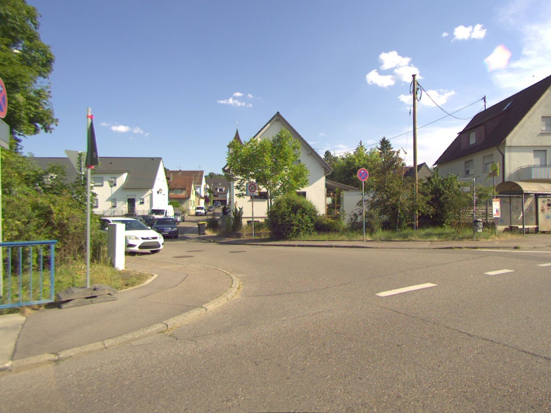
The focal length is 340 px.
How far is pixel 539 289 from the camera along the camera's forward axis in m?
6.23

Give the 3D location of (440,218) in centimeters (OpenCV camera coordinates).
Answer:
(1064, 72, 2135)

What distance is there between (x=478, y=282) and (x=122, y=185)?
5047 cm

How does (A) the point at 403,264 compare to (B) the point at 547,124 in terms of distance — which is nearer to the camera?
(A) the point at 403,264

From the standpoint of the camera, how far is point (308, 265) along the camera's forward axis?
9363 mm

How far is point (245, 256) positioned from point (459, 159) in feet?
96.9

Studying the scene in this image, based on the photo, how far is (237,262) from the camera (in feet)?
33.6

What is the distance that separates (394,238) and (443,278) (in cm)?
879

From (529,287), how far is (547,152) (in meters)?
26.8

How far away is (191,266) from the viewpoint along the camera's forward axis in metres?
9.13

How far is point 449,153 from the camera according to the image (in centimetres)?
3484

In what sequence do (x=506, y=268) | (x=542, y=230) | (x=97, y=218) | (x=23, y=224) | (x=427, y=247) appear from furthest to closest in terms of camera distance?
1. (x=542, y=230)
2. (x=427, y=247)
3. (x=97, y=218)
4. (x=506, y=268)
5. (x=23, y=224)

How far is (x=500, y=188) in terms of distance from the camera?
17891 millimetres

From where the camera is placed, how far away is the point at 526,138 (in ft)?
86.4

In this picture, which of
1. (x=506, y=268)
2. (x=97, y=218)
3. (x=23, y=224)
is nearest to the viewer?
(x=23, y=224)

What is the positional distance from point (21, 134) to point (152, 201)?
4012cm

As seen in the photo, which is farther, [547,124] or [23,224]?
[547,124]

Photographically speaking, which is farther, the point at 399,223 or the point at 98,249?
the point at 399,223

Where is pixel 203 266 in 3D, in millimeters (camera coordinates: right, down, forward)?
(-1895, 1515, 9020)

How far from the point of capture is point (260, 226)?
78.5 ft

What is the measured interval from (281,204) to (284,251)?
618 centimetres

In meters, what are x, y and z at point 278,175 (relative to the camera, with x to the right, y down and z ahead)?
(0.28, -2.32, 26.51)

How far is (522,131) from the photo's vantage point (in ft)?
86.0
